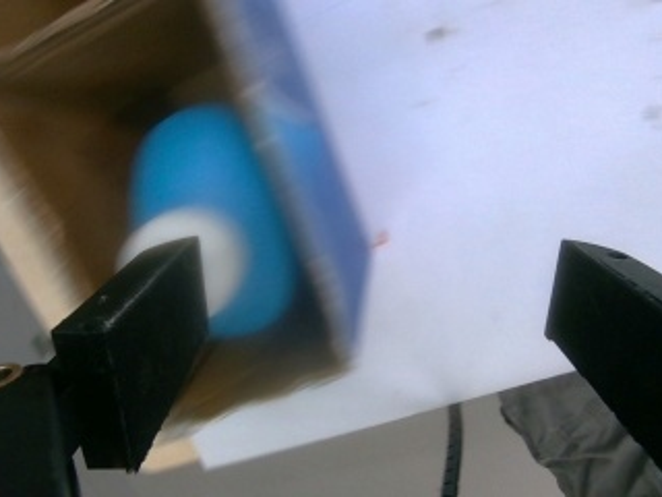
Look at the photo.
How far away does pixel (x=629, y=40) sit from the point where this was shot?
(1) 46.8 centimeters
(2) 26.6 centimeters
2
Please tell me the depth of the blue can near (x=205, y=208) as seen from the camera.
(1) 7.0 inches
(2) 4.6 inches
1
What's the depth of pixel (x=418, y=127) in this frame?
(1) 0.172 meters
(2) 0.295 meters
2
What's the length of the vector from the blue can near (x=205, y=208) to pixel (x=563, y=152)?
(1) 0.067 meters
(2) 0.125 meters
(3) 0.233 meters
3
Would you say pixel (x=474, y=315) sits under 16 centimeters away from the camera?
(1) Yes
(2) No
2
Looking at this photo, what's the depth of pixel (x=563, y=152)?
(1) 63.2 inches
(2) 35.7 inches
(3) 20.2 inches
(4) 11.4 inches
4
